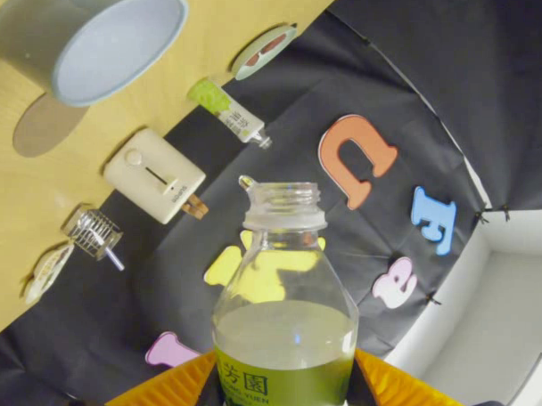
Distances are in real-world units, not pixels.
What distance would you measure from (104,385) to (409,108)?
1633mm

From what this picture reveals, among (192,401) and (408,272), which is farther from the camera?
(408,272)

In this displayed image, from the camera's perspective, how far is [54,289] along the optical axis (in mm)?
629

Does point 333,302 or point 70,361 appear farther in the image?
point 70,361

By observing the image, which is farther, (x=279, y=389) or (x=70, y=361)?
(x=70, y=361)

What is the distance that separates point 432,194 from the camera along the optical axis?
106.0 cm

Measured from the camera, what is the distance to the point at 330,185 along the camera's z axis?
0.889m

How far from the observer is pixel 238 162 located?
79.0cm

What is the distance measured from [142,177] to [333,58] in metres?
0.777

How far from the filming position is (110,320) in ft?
2.263

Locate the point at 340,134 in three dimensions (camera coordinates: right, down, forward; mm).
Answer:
(217, -256, 885)

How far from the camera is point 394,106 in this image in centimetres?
95.2

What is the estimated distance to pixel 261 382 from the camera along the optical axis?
0.084m

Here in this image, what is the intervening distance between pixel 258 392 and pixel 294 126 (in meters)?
0.827

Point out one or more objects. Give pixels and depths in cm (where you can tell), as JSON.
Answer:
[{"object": "white cup", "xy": [90, 28]}, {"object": "small round coaster", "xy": [264, 50]}, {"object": "small green tube", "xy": [228, 111], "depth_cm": 52.2}]

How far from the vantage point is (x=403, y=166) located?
0.992 meters

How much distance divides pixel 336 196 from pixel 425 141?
20.11 inches

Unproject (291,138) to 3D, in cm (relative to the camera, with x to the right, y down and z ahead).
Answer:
(5.7, -22.1, 83.4)
